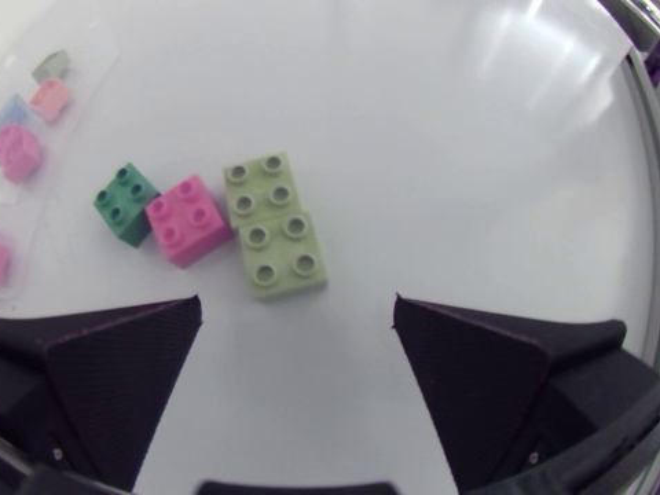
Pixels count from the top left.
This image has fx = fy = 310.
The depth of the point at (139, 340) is 6.3cm.
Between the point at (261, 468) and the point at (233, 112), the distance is 19.2cm.
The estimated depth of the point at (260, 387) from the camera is 12.7cm.
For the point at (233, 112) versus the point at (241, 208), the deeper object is the point at (233, 112).
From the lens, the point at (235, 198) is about 12.7cm away.
